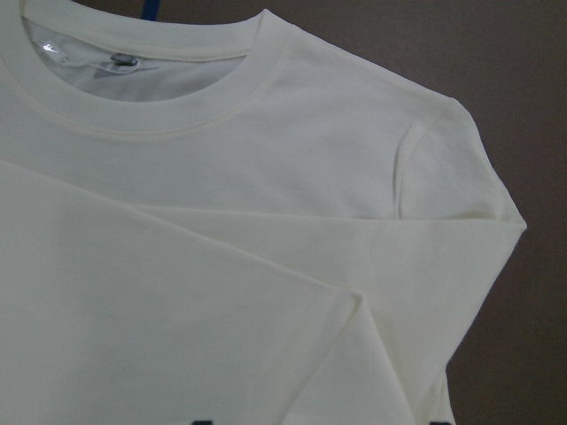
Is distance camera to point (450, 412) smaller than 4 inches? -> No.
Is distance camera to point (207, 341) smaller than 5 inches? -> No.
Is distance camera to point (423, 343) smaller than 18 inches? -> Yes.
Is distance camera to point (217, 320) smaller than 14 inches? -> Yes.
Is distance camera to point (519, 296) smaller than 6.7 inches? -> No.
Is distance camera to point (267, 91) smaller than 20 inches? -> Yes.
